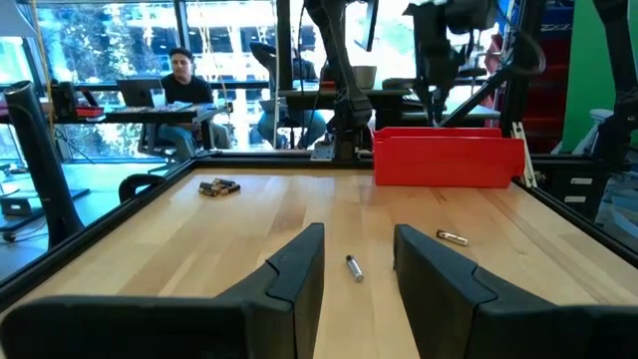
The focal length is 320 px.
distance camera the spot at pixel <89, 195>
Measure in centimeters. Approximately 276.9 cm.
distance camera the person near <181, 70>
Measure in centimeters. Approximately 230.7 cm.
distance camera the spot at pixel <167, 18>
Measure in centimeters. Approximately 315.3 cm.
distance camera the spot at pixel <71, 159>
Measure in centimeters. Approximately 350.7 cm.
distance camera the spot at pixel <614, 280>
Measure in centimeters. Approximately 36.3 cm.
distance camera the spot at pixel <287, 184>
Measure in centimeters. Approximately 66.0 cm.
